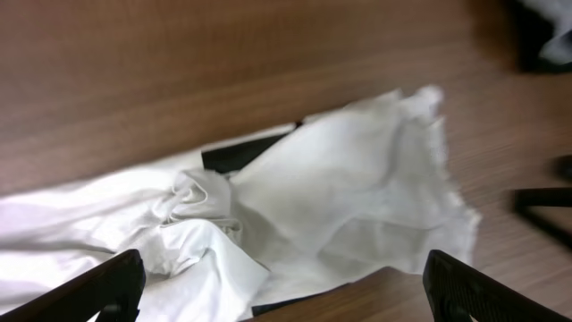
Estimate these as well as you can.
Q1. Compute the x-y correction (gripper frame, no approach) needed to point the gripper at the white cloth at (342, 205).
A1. 0.050 m right, then 0.073 m down

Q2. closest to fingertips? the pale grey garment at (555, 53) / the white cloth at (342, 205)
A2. white cloth

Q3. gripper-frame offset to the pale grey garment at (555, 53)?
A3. 0.262 m right, then 0.044 m up, then 0.228 m forward

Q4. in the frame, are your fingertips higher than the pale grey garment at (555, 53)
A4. no

